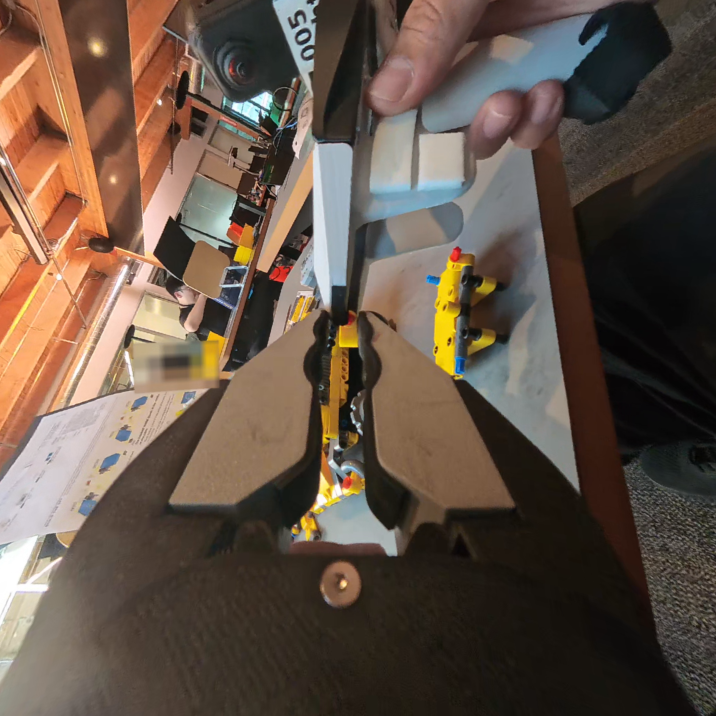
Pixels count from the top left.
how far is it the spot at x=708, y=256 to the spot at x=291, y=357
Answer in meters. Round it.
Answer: 0.25 m
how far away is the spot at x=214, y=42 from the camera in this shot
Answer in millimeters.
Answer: 161 mm from the camera.
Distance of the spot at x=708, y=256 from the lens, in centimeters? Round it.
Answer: Around 21 cm.
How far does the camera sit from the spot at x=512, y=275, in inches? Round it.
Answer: Looks like 8 in.
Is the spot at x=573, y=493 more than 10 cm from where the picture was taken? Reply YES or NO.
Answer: NO
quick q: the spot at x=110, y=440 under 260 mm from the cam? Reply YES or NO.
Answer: NO
